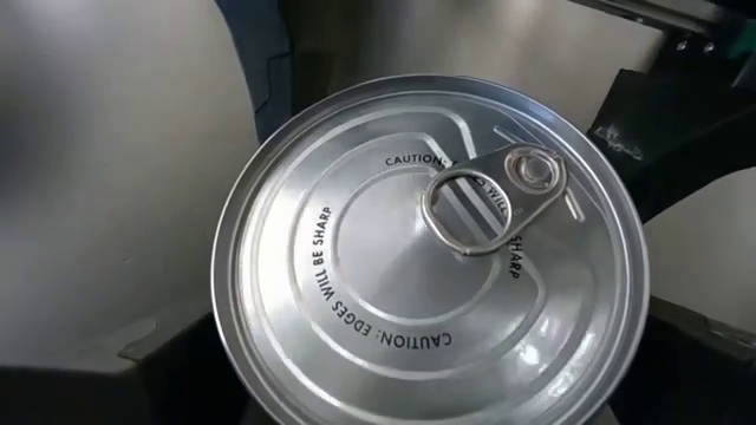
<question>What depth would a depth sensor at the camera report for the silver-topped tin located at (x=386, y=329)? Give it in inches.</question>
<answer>3.0</answer>
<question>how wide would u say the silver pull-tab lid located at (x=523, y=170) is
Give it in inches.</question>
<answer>0.7</answer>
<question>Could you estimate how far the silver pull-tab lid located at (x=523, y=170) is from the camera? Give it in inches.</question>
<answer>3.2</answer>
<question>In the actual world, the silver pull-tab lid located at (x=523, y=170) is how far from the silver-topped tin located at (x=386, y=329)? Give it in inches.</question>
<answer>1.7</answer>
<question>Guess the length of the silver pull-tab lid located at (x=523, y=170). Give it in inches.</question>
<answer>1.3</answer>
